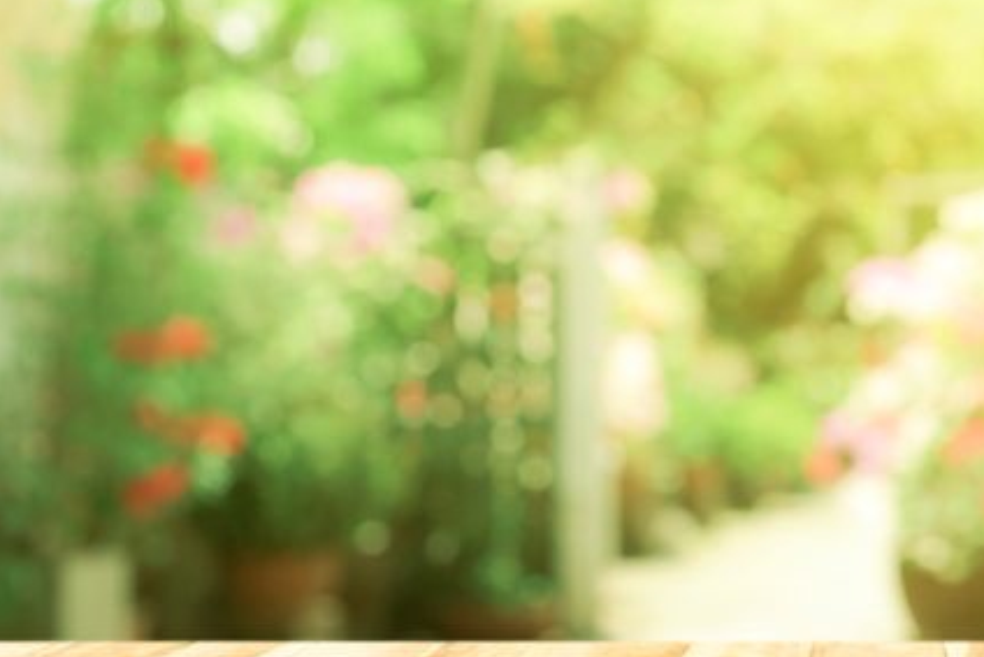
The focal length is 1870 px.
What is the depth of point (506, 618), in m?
5.58
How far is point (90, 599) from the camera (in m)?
4.94
